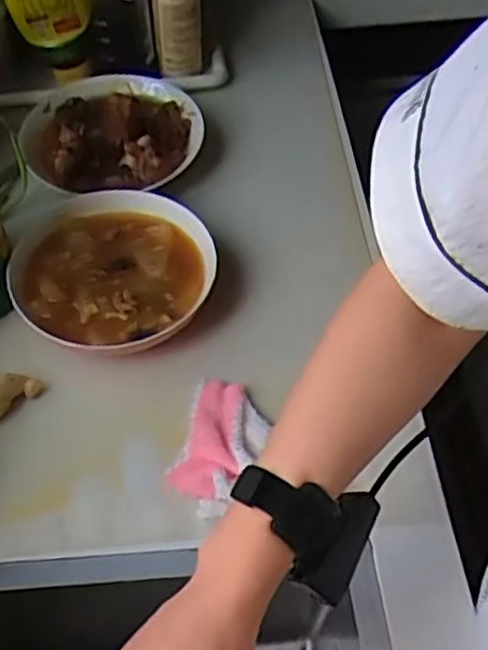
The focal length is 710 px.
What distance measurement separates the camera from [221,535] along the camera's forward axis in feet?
1.320

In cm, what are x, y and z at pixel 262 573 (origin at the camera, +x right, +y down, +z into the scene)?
(1.0, 13.7, 38.0)

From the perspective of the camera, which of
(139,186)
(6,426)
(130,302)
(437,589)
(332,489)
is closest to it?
(332,489)

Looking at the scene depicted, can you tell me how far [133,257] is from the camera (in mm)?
762

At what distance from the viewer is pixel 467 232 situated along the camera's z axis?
0.323m

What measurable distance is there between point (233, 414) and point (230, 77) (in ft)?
1.708

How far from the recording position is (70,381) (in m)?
0.685

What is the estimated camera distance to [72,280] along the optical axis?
29.25 inches

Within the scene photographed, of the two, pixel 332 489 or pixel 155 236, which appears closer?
pixel 332 489

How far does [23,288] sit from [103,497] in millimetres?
237

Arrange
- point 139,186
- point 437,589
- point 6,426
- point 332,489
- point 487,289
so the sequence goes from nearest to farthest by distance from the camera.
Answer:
point 487,289 → point 332,489 → point 437,589 → point 6,426 → point 139,186

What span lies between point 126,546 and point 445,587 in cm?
26.3

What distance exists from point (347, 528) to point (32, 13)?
2.428 feet

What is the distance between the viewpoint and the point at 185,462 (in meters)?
0.612

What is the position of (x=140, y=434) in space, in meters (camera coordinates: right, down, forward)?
(-0.098, 0.104, 0.659)

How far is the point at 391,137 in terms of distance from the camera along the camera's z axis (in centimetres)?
37.3

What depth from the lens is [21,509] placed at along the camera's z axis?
58.7 cm

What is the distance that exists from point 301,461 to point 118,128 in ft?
1.824

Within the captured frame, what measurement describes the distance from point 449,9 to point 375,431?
40.94 inches

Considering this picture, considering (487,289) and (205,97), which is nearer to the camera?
(487,289)

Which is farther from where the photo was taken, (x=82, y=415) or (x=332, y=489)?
(x=82, y=415)

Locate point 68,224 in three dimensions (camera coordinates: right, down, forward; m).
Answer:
(-0.188, -0.104, 0.764)

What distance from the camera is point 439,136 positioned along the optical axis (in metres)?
0.336
